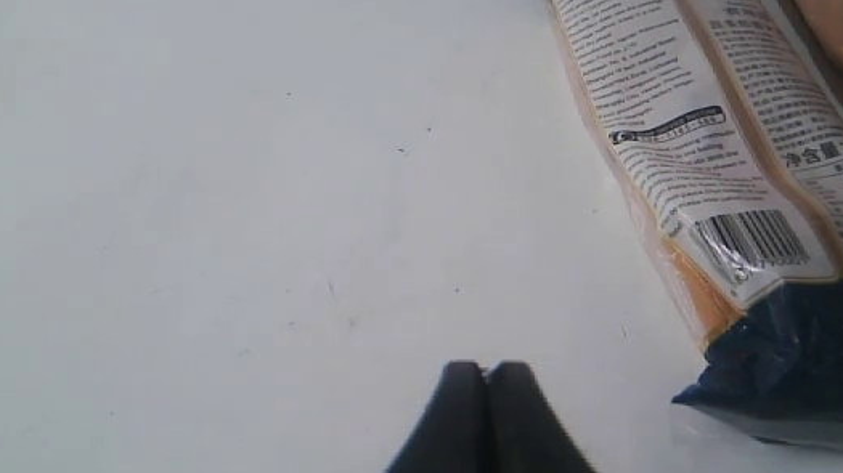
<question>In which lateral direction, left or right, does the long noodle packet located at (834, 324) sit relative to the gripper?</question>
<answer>right</answer>
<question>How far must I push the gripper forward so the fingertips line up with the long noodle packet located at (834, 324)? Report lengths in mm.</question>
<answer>~85 mm</answer>
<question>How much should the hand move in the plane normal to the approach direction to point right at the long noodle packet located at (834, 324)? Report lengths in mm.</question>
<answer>right by 93 mm, down by 30 mm</answer>
